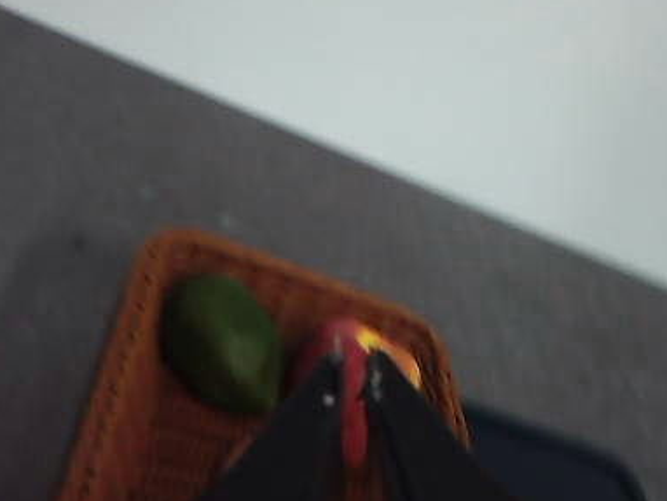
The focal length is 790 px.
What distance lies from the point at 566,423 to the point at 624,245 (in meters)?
0.33

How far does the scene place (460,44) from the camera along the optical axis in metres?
0.73

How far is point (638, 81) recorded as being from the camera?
758 mm

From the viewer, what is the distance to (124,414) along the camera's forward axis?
357 millimetres

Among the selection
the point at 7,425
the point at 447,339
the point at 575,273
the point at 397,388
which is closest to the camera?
the point at 397,388

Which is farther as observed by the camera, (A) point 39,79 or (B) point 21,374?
(A) point 39,79

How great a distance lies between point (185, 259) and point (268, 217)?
0.18 metres

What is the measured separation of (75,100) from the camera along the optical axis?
2.085 feet

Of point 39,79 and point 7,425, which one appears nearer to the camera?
point 7,425

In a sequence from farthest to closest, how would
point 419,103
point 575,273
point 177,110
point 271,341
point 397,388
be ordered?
point 575,273 → point 419,103 → point 177,110 → point 271,341 → point 397,388

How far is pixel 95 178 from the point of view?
1.872 feet

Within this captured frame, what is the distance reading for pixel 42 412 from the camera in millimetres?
407

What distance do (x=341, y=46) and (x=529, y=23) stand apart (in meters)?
0.18

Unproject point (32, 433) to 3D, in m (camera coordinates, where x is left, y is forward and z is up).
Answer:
(0.144, 0.396, -0.087)

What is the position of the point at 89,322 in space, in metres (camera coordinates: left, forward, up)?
(0.139, 0.465, -0.040)

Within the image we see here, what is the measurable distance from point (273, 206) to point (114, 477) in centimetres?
33.7

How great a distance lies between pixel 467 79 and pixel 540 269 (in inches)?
8.12

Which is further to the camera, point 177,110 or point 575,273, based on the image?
point 575,273

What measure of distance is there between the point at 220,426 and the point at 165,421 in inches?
1.22

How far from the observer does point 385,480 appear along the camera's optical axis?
0.10m

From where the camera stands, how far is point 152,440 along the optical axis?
0.41 meters

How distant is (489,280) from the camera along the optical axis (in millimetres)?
729

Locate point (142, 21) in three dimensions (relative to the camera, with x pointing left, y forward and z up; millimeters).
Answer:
(173, 711, 207)
